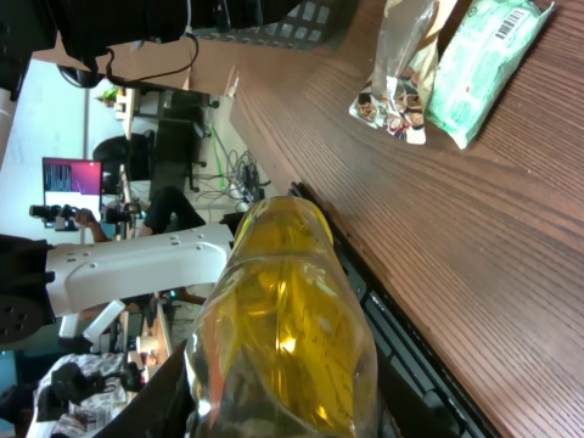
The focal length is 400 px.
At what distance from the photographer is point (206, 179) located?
3.42m

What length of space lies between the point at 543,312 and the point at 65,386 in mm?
1180

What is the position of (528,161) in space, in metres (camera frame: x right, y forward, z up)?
(0.202, 0.334, 0.049)

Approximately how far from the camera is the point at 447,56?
37.8cm

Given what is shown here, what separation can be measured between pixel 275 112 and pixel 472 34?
1.514 feet

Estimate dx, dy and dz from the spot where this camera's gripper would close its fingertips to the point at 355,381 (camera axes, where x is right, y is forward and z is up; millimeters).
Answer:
(13, -19, 3)

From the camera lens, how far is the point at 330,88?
60.4 centimetres

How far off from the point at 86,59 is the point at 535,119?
36.7 centimetres

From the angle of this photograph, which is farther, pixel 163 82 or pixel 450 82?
pixel 163 82

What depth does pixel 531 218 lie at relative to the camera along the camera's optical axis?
0.33m

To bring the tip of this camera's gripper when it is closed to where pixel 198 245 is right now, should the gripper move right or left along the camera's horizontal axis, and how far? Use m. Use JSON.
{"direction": "left", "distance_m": 0.107}

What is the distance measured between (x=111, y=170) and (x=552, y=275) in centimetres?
331.0

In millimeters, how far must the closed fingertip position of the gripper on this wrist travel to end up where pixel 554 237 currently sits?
304

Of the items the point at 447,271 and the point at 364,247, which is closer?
the point at 447,271

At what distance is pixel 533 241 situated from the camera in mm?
328

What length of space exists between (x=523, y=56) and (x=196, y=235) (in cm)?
37.5

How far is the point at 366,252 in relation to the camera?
0.52 metres

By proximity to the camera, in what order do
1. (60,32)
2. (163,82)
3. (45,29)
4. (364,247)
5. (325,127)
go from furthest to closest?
(163,82) > (325,127) > (364,247) > (60,32) > (45,29)

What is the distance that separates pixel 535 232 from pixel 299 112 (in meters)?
0.45

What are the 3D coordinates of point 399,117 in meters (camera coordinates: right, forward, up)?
(0.109, 0.397, 0.103)

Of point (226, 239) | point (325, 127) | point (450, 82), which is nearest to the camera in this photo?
point (450, 82)

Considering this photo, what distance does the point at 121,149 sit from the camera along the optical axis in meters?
3.59

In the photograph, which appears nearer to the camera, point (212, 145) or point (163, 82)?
point (163, 82)

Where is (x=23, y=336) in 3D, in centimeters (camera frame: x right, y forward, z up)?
(-26.6, 38.8, -11.7)

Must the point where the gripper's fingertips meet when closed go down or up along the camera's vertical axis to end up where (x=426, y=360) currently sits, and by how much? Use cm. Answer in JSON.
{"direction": "down", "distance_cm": 11.3}

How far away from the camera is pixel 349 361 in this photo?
0.08 meters

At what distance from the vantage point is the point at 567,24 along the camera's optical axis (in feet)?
1.01
